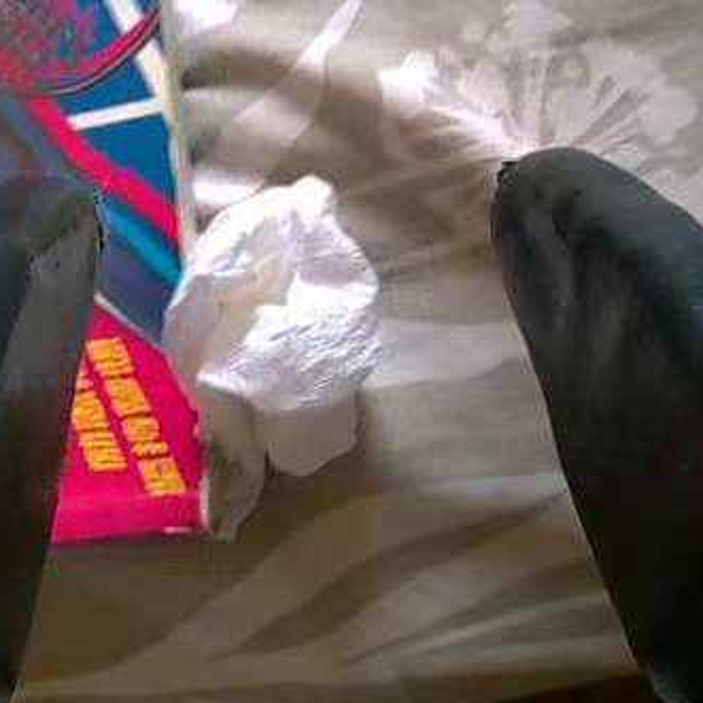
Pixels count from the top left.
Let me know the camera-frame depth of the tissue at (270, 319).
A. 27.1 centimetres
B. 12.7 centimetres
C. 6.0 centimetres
B.

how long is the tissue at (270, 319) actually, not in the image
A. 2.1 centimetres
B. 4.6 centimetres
B.

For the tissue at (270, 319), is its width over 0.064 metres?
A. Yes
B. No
B.

